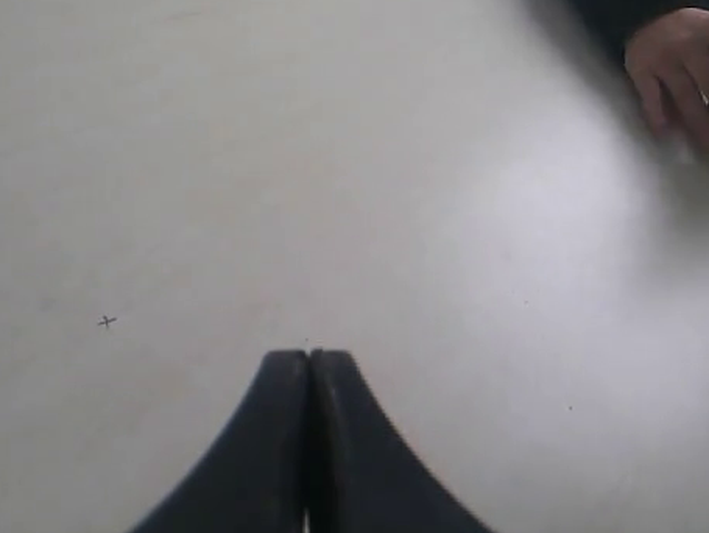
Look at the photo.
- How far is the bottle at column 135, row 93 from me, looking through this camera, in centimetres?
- no bottle visible
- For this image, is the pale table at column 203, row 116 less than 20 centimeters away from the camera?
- no
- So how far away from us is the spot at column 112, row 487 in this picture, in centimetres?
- roughly 33.5 centimeters
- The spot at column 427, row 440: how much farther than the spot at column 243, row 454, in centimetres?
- roughly 30.0 centimeters
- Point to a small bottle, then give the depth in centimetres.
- no small bottle in view
